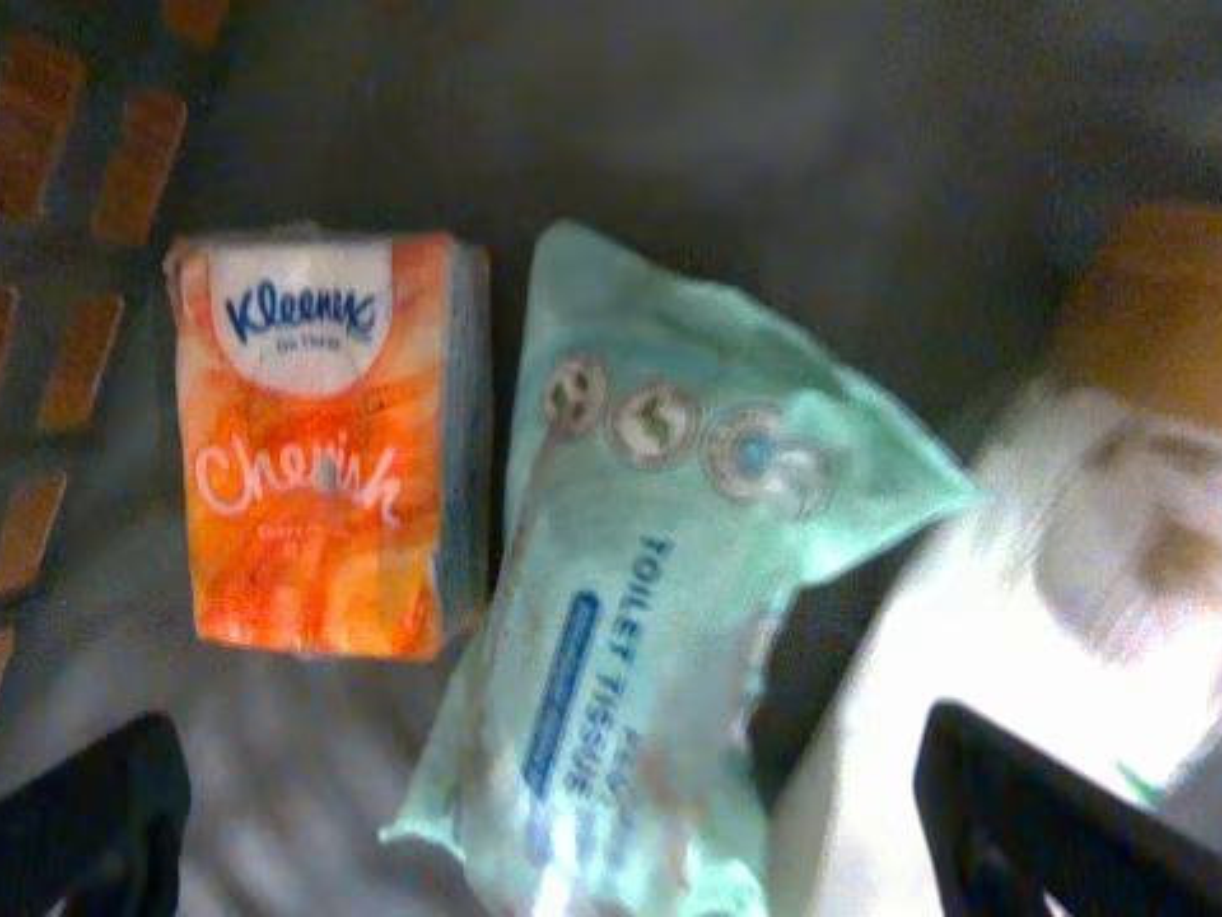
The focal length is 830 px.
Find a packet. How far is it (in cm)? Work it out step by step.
Position in the image: (332, 327)
Edges: (324, 234), (339, 654)
Apparent span = sqrt((339 - 324)^2 + (654 - 234)^2) = 420 px
Actual span ≈ 7.5 cm
Depth = focal length * actual span / apparent span = 830 * 7.5 / 420 = 14.8 cm
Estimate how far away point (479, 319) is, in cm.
15.2
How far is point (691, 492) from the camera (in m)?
0.123
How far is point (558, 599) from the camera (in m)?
0.128
